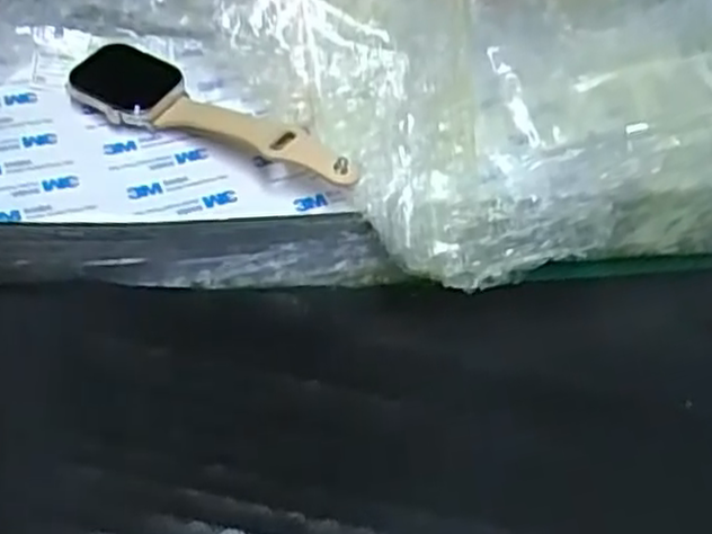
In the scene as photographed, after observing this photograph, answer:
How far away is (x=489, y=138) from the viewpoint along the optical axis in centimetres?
33.3

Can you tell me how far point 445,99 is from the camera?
0.32 meters

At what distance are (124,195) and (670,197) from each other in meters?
0.21

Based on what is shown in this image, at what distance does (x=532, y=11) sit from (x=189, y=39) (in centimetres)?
16.1

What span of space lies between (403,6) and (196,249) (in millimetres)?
133

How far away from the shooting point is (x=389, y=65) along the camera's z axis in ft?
1.07

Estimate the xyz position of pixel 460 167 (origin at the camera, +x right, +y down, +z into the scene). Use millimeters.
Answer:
(40, -39, 316)

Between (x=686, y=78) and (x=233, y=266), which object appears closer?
(x=233, y=266)

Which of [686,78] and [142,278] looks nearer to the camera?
[142,278]

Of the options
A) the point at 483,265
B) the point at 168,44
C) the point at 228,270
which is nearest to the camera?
the point at 483,265

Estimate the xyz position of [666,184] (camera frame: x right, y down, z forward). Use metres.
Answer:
(0.124, -0.033, 0.324)

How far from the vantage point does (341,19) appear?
342 mm

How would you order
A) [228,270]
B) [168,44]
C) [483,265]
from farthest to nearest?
[168,44] > [228,270] > [483,265]

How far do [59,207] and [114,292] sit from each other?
40 millimetres

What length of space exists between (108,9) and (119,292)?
0.13 m

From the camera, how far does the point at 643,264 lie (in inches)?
14.02

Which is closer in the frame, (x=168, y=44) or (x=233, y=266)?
(x=233, y=266)

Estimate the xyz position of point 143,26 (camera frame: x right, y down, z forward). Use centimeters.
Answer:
(-9.6, -10.9, 36.3)

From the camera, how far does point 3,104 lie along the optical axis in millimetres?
326

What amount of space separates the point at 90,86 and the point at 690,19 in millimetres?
271

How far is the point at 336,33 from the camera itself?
340 mm

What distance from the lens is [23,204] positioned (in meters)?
0.29

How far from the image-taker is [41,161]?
30.8cm
